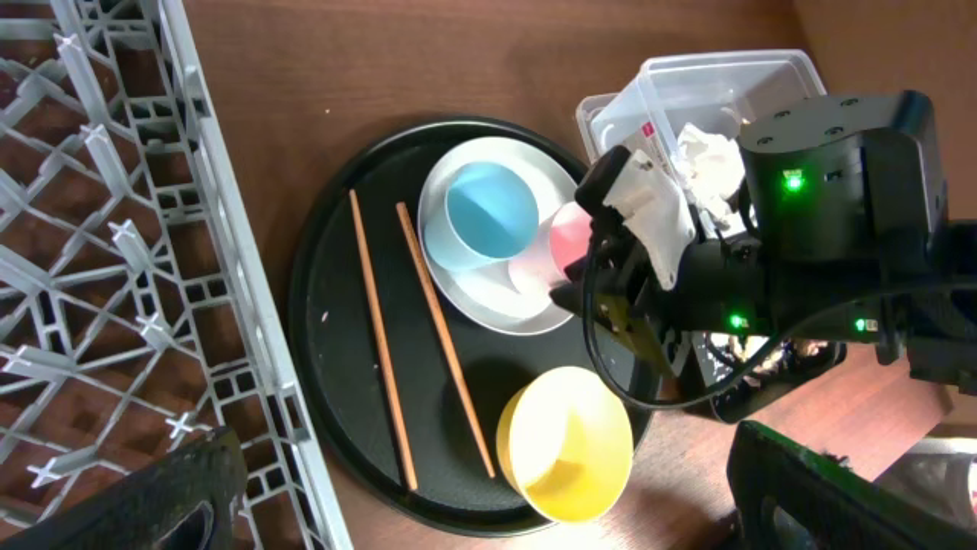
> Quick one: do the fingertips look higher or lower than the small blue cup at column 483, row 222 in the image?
lower
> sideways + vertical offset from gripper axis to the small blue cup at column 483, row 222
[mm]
5 left, 55 down
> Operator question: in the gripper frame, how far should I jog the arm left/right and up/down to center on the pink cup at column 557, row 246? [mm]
54 right, 80 down
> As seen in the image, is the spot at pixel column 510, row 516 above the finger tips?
no
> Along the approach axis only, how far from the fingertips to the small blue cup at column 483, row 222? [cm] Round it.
28
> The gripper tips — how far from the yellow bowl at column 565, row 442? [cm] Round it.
38
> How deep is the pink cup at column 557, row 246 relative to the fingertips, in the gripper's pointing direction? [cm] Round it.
29
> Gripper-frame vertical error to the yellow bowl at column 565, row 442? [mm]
258 down
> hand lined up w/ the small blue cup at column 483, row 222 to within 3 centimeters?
no
